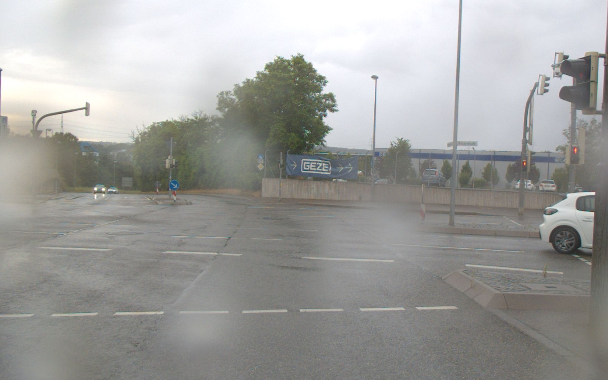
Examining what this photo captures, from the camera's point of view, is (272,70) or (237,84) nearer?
(272,70)

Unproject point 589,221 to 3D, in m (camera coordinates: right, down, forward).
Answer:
(6.48, 0.69, 13.30)

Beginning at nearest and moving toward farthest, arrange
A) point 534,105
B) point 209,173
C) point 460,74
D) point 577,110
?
point 577,110 < point 460,74 < point 534,105 < point 209,173

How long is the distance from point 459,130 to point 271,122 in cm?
3163

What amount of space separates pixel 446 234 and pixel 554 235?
3.93m

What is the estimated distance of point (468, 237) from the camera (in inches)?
646

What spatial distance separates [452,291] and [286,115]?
151 feet

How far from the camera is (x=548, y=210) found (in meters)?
13.9

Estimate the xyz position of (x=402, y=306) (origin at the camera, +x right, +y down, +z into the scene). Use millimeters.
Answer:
(1185, 1342, 7157)

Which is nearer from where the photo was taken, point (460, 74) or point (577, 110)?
point (577, 110)

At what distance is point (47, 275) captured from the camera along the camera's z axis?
31.5ft

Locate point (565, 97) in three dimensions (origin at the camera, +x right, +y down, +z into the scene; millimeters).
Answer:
(2827, -956, 6321)

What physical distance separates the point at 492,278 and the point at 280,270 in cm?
349

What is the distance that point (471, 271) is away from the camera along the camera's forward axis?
9.01 m

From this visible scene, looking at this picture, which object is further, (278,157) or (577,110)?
(278,157)

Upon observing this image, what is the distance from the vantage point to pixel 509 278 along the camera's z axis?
8388mm

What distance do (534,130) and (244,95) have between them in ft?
90.8

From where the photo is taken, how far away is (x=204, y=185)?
76651 millimetres

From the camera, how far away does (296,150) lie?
50177 mm

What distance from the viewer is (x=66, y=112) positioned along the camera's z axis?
4177cm

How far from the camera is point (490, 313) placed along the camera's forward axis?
6887 mm

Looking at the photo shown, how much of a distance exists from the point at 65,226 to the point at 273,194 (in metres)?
27.2

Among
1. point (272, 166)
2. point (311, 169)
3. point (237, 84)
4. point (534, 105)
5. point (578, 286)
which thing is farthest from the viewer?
point (237, 84)
